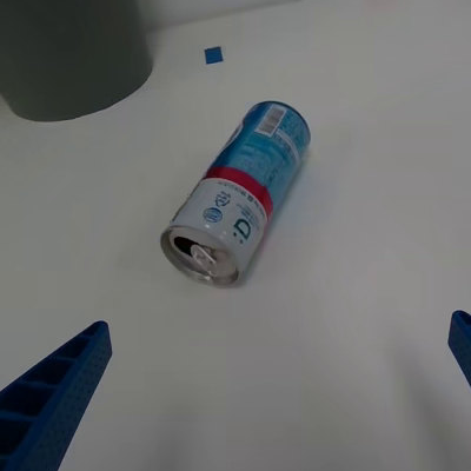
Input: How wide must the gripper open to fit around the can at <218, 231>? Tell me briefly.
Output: 2.0 in wide.
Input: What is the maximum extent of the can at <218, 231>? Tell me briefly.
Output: Around 5.4 in, longest side.
